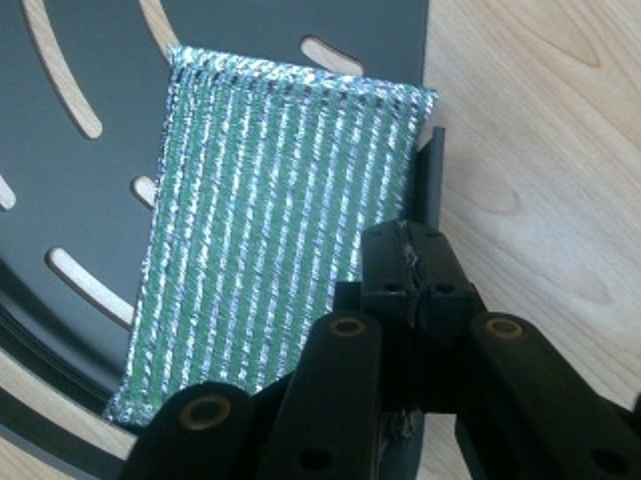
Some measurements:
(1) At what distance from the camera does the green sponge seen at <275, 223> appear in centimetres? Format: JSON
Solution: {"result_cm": 13}
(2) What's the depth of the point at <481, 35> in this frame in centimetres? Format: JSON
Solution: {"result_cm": 16}
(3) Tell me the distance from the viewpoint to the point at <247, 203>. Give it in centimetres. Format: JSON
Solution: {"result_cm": 13}
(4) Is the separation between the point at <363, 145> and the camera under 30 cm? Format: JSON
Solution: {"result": true}
